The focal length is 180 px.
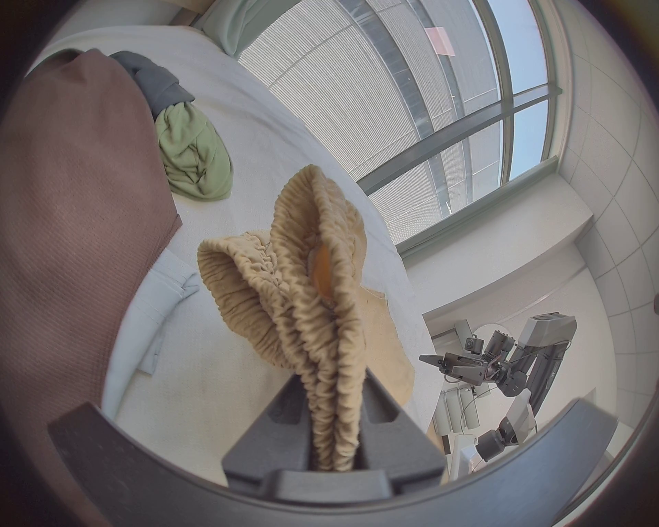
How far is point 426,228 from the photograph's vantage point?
1.942m

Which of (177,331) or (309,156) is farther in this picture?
(309,156)

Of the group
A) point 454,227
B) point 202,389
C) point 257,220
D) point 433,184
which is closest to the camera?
point 202,389

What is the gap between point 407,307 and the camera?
28.64 inches

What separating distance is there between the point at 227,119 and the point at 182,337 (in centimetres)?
36.6

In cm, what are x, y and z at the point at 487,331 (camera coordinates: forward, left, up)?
(179.0, -210.7, -91.5)

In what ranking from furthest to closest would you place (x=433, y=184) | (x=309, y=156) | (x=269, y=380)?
(x=433, y=184), (x=309, y=156), (x=269, y=380)

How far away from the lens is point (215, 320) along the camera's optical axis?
0.131 meters

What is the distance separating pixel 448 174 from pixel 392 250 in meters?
1.115

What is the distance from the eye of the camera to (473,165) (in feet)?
4.334

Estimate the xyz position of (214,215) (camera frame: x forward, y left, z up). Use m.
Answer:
(0.171, 0.128, 0.053)

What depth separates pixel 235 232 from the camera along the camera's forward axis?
0.619 feet

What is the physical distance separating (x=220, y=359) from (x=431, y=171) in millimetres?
1845

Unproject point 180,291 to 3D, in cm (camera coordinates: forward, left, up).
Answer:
(10.8, 11.1, -2.1)

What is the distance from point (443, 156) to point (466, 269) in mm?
1211

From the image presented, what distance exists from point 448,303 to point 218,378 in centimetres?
217.7

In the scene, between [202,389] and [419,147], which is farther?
[419,147]

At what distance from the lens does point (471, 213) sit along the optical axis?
5.254 feet

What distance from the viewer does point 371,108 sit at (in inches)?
36.94

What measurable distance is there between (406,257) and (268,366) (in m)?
2.244

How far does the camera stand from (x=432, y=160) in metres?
1.257

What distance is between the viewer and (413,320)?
0.734 meters
